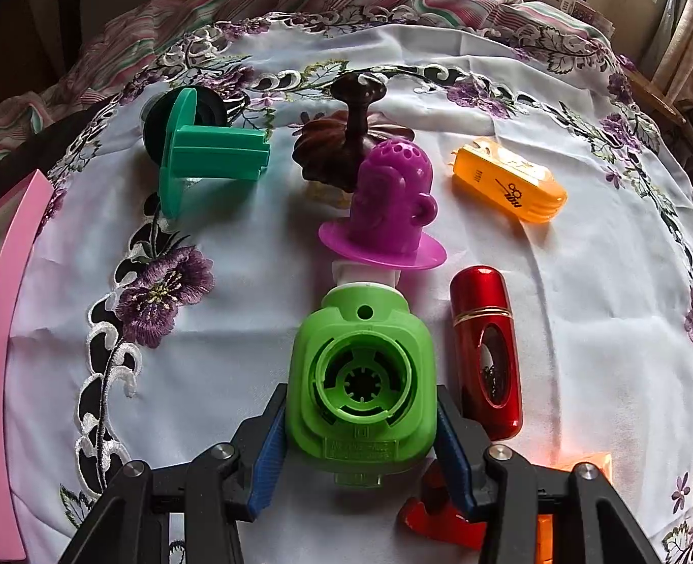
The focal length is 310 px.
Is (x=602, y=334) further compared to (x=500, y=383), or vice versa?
(x=602, y=334)

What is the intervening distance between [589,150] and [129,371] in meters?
0.38

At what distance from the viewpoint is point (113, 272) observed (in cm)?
14.5

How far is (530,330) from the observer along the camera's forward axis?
0.429ft

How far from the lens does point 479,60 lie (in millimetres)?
235

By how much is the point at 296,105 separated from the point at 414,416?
216 millimetres

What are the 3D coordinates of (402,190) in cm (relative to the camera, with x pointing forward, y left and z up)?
(11.3, -2.1, 3.5)

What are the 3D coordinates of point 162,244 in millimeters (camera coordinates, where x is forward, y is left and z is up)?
(154, 104, 23)

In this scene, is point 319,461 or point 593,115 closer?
point 319,461

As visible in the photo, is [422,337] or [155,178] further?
[155,178]

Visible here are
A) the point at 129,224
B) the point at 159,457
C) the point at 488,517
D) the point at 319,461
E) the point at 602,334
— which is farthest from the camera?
the point at 129,224

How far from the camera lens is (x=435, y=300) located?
0.14 metres

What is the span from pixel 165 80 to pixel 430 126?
0.954 ft

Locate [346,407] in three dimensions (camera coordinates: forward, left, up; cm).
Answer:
(8.2, 0.0, -3.5)

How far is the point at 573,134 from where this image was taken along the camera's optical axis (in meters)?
0.21

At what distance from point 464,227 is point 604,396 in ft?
0.40

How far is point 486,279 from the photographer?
12.1 centimetres

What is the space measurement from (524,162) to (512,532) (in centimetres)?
18.2

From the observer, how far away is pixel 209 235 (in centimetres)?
15.6

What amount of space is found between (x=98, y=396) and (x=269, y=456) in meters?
0.11

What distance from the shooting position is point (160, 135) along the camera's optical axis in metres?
0.15

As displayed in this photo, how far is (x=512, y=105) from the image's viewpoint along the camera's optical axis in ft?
0.74

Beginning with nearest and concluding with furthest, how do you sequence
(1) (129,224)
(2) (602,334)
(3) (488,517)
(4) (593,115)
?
(3) (488,517), (2) (602,334), (1) (129,224), (4) (593,115)
